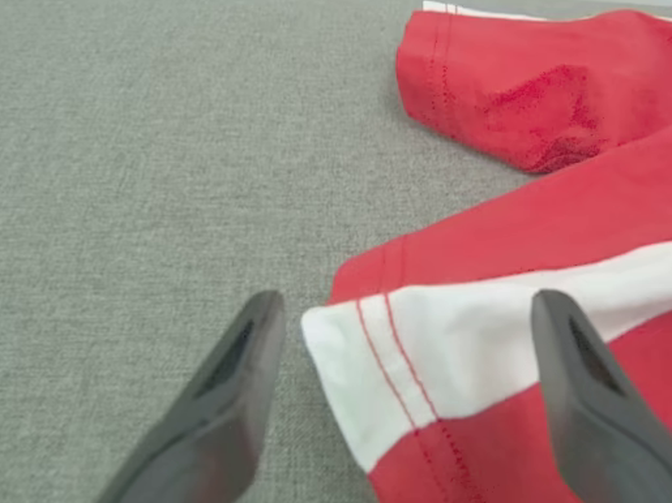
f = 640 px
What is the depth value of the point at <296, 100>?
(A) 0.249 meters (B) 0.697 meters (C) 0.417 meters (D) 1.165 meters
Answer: A
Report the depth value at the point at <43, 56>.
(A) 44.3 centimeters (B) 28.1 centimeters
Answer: B
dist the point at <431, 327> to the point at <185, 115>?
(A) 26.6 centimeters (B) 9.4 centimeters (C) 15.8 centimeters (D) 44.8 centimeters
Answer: C
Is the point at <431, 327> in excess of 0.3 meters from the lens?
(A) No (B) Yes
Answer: A
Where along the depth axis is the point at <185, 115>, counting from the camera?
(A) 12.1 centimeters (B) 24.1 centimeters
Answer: B
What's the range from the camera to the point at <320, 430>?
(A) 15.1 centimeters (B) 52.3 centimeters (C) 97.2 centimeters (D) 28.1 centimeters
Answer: A
